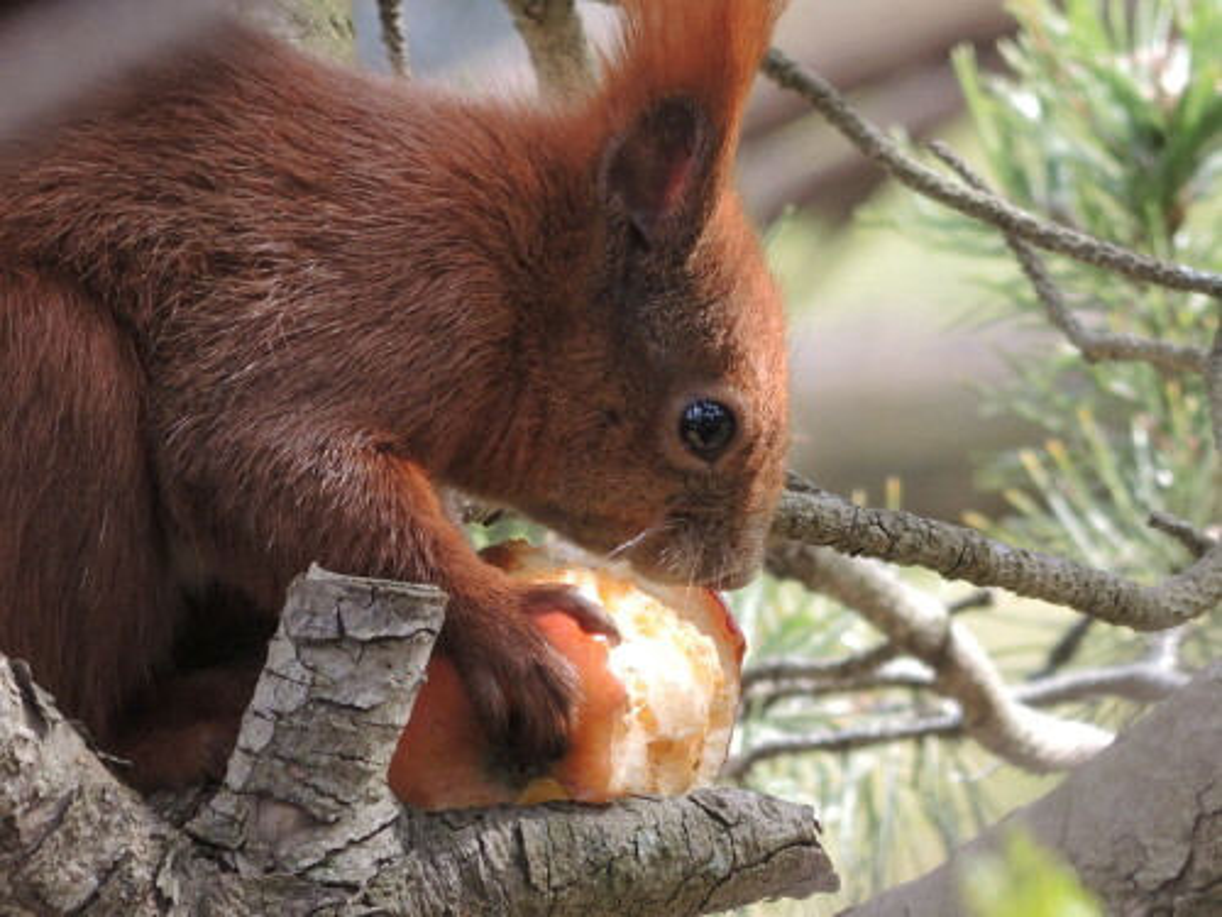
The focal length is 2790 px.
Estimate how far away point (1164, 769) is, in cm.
37.0
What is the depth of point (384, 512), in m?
0.444
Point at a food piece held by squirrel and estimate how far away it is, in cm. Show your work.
Pixel: (617, 703)
Edges: (389, 776), (741, 639)
Span in the image = sqrt((741 - 389)^2 + (776 - 639)^2) = 378 px
Actual span: about 6.0 cm
Distance from the camera = focal length * actual span / span in the image = 2790 * 6.0 / 378 = 44.3 cm
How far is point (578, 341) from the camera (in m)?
0.492
